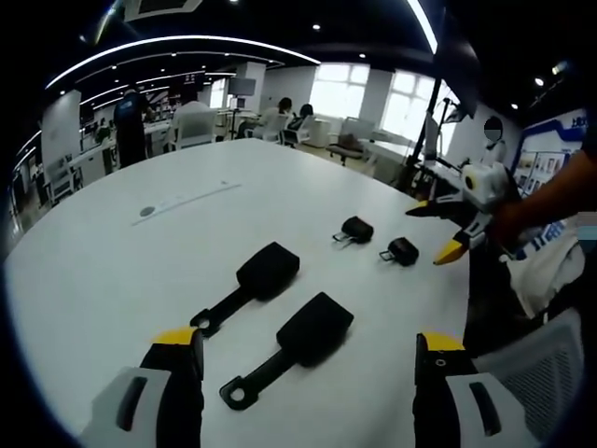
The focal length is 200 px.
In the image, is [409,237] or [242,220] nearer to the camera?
[242,220]

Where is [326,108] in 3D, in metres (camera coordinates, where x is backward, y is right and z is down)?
(-4.376, 0.470, -3.501)

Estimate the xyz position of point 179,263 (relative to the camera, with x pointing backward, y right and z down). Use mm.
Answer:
(-249, -193, 34)

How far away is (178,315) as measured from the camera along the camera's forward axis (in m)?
0.189

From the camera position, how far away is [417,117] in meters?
3.172

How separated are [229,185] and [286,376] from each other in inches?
18.17

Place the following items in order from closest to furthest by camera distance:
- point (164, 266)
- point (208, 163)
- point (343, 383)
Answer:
1. point (343, 383)
2. point (164, 266)
3. point (208, 163)

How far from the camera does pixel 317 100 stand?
4.400m

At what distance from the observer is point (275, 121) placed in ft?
8.490

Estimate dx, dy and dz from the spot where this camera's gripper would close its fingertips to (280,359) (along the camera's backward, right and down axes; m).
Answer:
(-0.059, -0.032, 0.063)

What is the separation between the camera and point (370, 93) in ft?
11.592

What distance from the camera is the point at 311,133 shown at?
392.9 cm

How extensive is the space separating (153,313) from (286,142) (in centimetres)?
358.3

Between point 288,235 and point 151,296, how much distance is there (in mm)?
246

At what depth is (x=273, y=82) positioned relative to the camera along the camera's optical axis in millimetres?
4719

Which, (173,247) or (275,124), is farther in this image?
(275,124)

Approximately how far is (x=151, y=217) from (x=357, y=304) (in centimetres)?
42.7

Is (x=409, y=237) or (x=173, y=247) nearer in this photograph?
(x=173, y=247)

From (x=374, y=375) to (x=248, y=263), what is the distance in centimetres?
20.2

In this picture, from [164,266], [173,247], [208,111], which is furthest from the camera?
[208,111]

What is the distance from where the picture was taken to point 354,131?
2.651m

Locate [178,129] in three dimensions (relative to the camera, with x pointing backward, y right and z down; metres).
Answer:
(-1.513, -1.379, -1.186)

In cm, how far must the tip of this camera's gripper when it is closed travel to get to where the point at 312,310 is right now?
8.5

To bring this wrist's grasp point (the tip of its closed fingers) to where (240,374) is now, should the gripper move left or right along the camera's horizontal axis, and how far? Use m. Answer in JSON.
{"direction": "left", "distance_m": 0.071}

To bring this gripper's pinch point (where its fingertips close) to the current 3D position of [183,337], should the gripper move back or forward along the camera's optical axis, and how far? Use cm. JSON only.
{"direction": "back", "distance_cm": 3.7}

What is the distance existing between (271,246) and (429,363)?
229 mm

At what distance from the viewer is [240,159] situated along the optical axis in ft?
2.207
